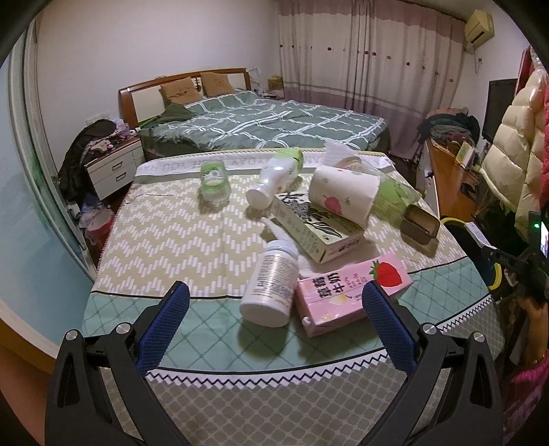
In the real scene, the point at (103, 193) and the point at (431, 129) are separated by 10.9 feet, point to point.
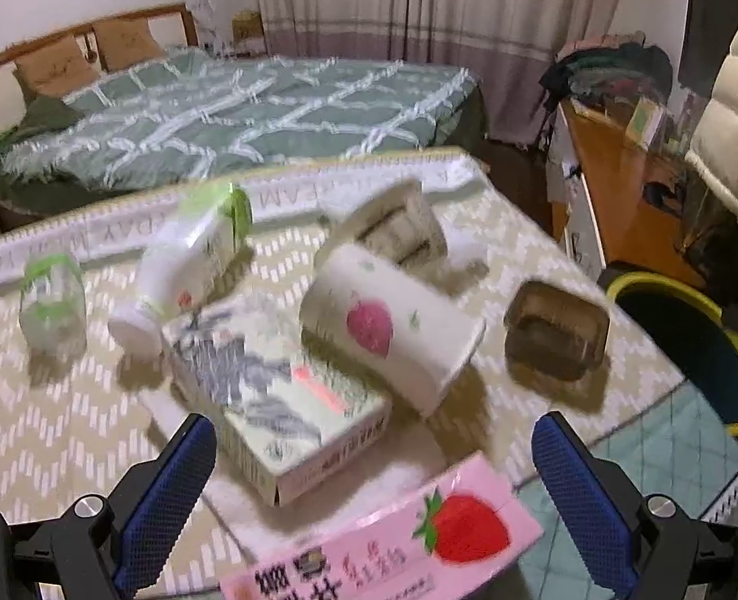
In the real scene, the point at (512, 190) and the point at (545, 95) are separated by 3.0 feet, point to point.
